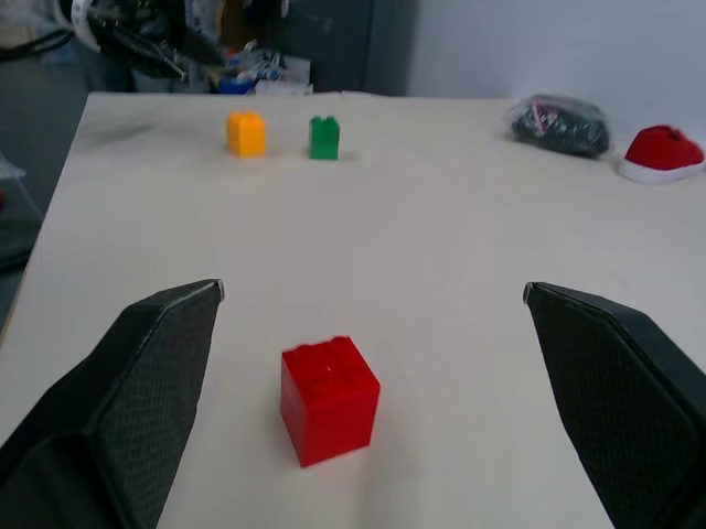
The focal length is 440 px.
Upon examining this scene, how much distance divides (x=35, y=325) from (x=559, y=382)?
0.802ft

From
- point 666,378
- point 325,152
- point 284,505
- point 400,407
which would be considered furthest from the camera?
point 325,152

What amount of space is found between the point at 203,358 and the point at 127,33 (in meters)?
0.401

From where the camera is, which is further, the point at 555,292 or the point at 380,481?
the point at 380,481

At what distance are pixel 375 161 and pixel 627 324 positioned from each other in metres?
0.434

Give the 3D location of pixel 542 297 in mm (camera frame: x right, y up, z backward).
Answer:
(43, -7, -95)

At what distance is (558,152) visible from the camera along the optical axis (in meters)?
0.606

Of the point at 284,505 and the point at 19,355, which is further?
the point at 19,355

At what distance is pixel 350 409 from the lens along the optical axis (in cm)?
16.1

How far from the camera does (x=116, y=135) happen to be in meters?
0.469

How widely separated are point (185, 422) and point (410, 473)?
0.400ft

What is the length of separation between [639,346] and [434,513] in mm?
122

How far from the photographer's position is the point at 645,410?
0.062 meters

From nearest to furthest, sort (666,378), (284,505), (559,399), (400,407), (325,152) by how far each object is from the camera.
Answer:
(666,378)
(559,399)
(284,505)
(400,407)
(325,152)

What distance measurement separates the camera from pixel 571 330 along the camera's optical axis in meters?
0.082

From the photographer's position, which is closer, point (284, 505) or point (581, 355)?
point (581, 355)

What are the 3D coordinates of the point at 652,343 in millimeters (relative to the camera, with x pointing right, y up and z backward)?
(47, -12, -67)

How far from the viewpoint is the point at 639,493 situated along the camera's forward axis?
0.208 ft

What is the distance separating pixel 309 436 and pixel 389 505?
0.039 m

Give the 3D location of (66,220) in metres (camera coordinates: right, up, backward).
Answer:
(-0.203, 0.031, -0.313)

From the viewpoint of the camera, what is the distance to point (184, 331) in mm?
79

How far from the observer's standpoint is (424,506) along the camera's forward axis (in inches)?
6.31

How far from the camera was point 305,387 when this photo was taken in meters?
0.159
